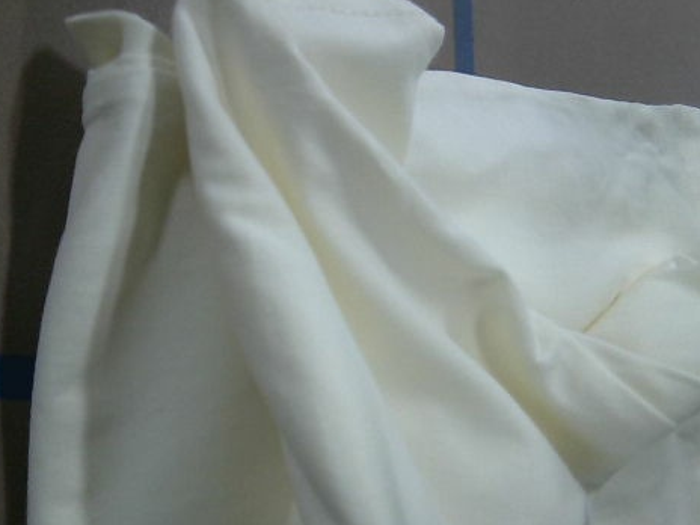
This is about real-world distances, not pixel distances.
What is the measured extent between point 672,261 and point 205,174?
0.22 m

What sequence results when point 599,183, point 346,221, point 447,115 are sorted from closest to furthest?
1. point 346,221
2. point 447,115
3. point 599,183

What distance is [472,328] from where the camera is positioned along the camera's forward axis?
7.95 inches

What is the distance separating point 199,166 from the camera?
0.508 feet

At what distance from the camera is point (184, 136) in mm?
179

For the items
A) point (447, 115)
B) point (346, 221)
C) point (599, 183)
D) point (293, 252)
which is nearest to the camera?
point (293, 252)

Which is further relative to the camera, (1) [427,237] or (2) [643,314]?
(2) [643,314]

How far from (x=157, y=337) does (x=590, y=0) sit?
0.869 feet

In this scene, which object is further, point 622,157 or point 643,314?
point 622,157

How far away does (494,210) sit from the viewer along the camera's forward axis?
25.2cm

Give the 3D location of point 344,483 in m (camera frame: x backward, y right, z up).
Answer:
(-0.138, -0.001, -0.044)

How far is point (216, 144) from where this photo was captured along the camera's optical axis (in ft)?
0.51

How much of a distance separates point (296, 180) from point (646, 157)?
21.1 cm

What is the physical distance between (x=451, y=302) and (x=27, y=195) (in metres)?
0.11

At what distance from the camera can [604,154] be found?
299mm

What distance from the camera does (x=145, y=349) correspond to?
0.536 feet

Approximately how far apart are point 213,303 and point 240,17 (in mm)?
65

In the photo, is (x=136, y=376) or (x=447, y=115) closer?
(x=136, y=376)

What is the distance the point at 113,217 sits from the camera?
16.5 centimetres

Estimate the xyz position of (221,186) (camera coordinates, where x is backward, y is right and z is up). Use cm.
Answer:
(-15.2, -2.8, 1.6)

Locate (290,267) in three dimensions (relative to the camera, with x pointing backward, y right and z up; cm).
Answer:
(-14.9, -1.3, -0.1)

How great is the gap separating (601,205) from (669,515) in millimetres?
127

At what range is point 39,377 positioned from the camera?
0.15 m
